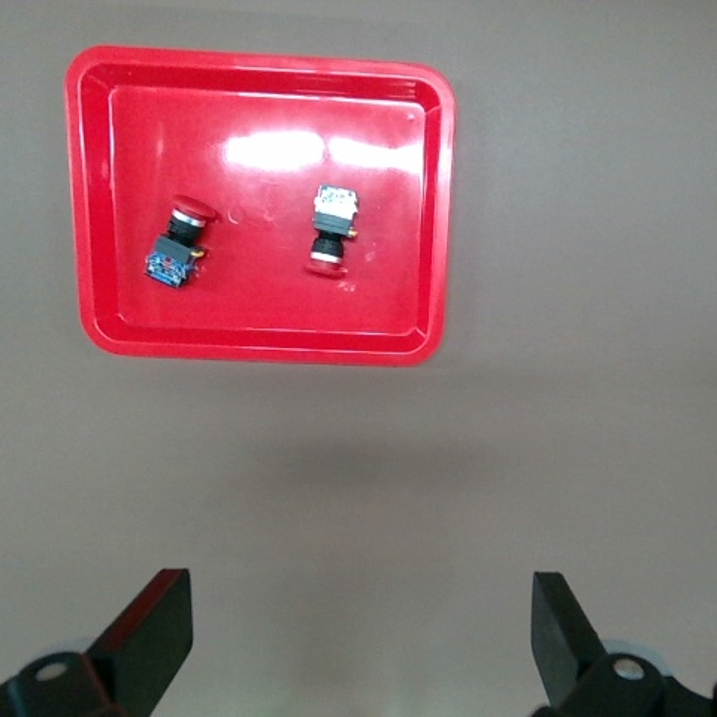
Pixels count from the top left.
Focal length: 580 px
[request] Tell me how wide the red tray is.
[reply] 33.0 cm
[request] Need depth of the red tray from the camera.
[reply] 52.3 cm
